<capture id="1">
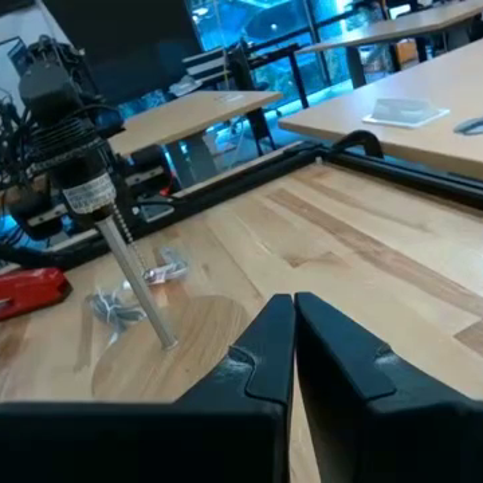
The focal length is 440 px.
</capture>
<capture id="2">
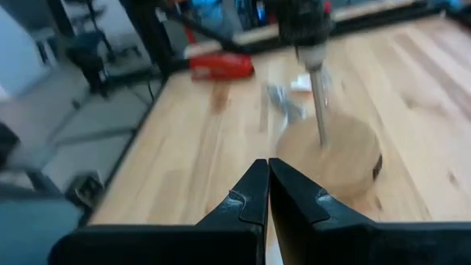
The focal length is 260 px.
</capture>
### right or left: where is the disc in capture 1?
left

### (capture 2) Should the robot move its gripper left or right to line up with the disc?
right

